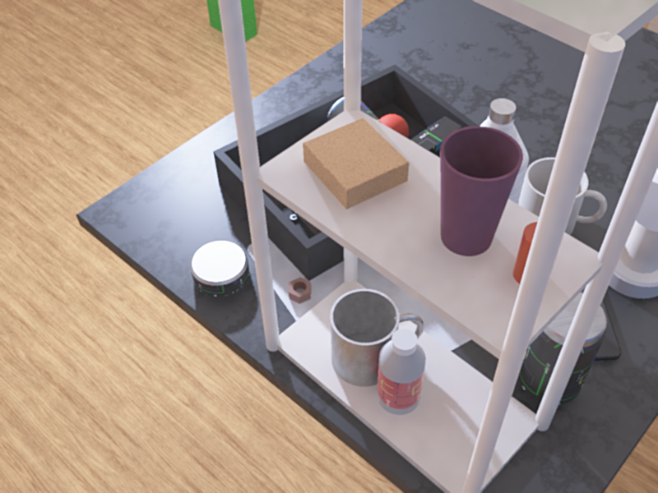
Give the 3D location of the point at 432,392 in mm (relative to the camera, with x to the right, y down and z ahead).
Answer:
(135, 191, 999)

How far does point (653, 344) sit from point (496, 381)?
1.585 feet

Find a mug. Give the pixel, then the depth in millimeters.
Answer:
(365, 326), 1048 millimeters

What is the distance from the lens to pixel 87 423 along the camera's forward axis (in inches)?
72.87

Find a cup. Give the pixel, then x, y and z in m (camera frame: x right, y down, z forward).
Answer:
(473, 196), at (0.125, -0.043, 0.662)

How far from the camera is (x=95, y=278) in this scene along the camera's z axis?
2150 mm

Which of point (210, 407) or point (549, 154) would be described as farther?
point (210, 407)

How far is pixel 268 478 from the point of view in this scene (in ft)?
5.745

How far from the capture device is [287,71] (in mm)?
2770

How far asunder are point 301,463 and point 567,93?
3.297ft

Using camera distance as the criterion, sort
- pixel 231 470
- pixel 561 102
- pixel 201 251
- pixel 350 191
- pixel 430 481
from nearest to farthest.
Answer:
pixel 350 191, pixel 430 481, pixel 201 251, pixel 561 102, pixel 231 470

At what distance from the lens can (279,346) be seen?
1050 mm

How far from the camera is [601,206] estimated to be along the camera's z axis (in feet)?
3.759

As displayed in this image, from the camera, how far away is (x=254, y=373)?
1.936 m

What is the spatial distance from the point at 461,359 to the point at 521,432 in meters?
0.126

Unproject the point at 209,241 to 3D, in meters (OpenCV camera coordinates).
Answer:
(-0.188, -0.007, 1.195)

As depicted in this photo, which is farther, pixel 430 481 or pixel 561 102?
pixel 561 102

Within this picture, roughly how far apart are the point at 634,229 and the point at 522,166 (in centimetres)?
22.7

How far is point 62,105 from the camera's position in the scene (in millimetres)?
2662
